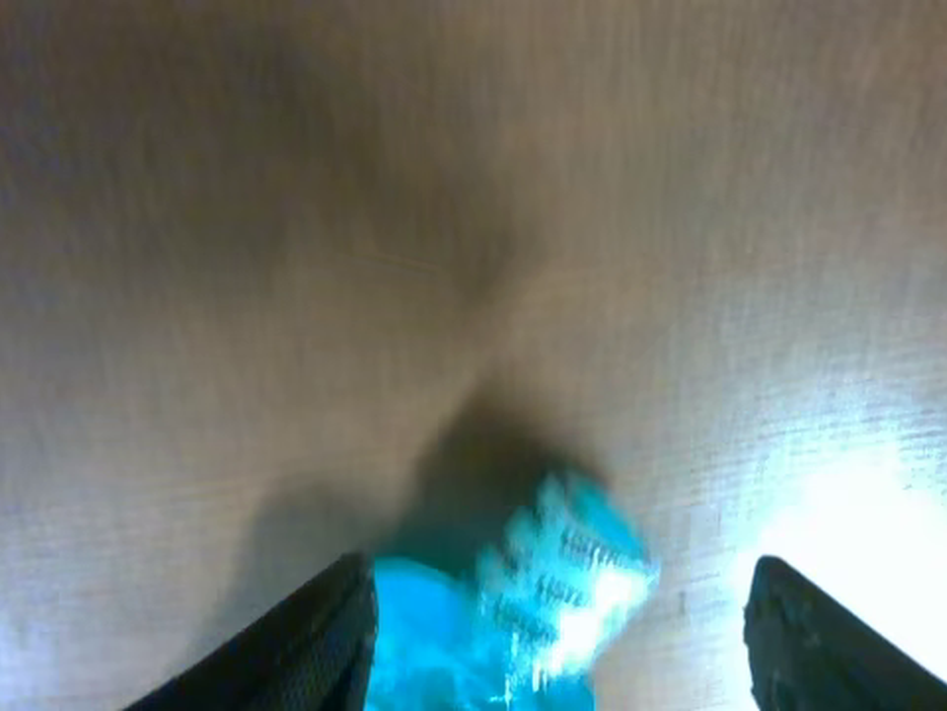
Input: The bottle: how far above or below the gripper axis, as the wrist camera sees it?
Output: Down: 1.7 inches.
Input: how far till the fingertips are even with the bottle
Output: 1.1 inches.
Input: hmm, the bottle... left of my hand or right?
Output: Left.
